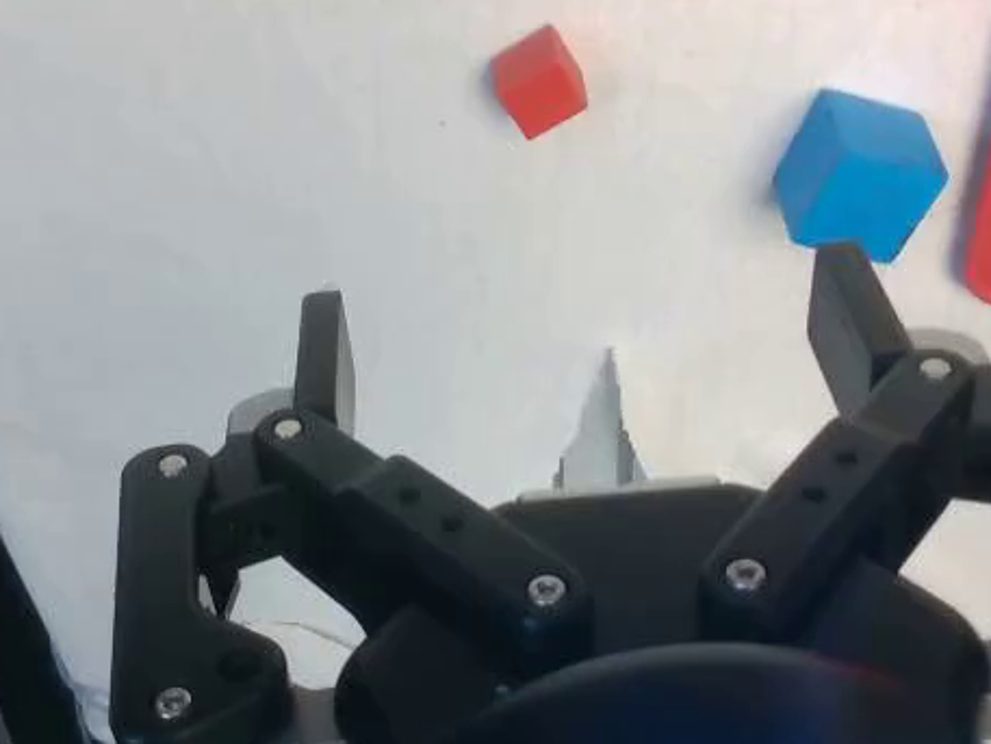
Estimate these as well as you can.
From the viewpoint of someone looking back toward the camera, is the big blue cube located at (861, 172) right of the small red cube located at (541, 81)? No
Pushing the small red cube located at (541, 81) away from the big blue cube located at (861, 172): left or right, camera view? Left
